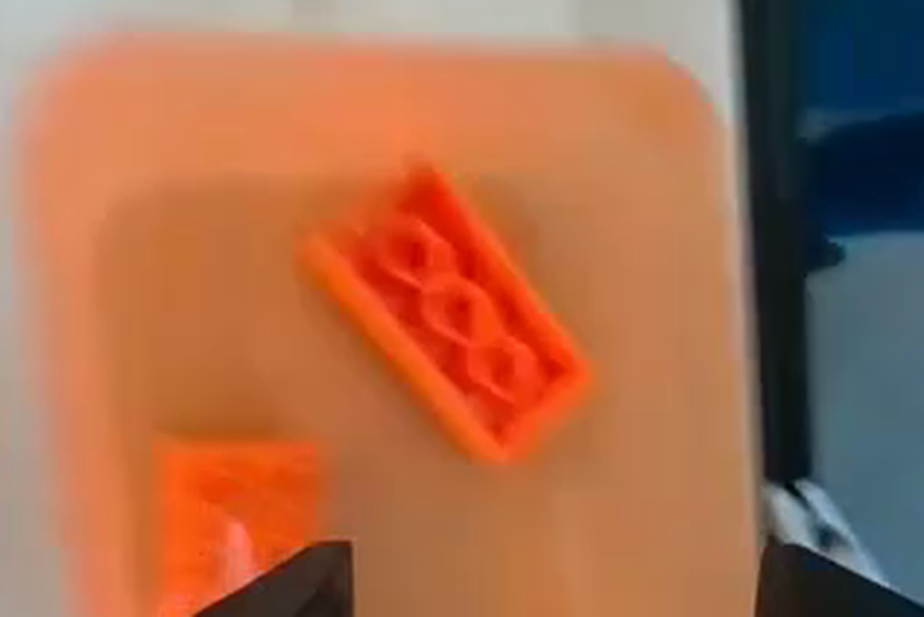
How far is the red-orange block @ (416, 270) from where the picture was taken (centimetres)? 20.7 centimetres
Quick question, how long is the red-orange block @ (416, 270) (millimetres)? 63 millimetres
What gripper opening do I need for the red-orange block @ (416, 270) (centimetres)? 3.4 centimetres
